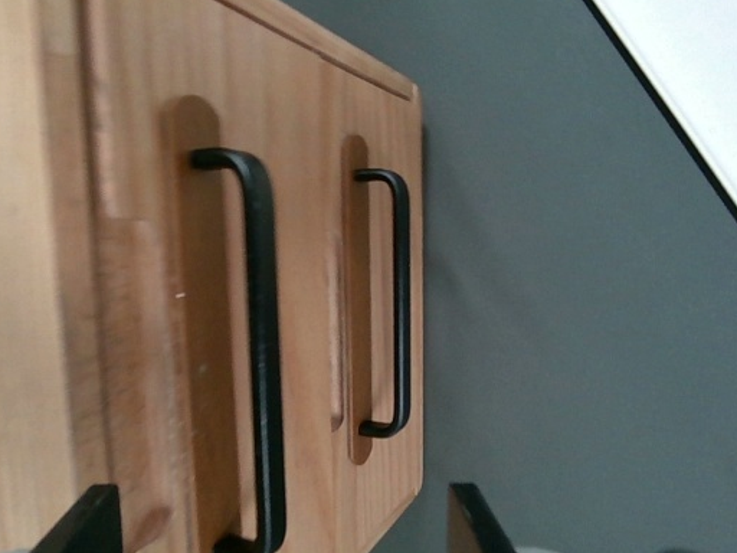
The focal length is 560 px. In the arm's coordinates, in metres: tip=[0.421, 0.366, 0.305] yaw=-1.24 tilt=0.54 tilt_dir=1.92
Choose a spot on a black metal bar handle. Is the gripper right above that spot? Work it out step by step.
Black metal bar handle: pixel (235, 550)
Spot straight below the gripper: (519, 318)
Error right in the image ≈ -0.054 m
Error up in the image ≈ -0.058 m
Image right, in the arm's axes = (cos(yaw), sin(yaw)) = (cos(-1.24), sin(-1.24)) = (0.325, -0.946)
Image up, in the arm's axes = (-sin(yaw), cos(yaw)) = (0.946, 0.325)
Move = error right * image right + error up * image up = -0.054 * (0.325, -0.946) + (-0.058) * (0.946, 0.325) = (-0.072, 0.032) m
Target = tip + move = (0.421, 0.366) + (-0.072, 0.032) = (0.349, 0.398) m
Length of the move = sqrt((-0.072)^2 + 0.032^2) = 0.079 m
Lined up (within 0.02 m)? 0.079 >= 0.02, so no
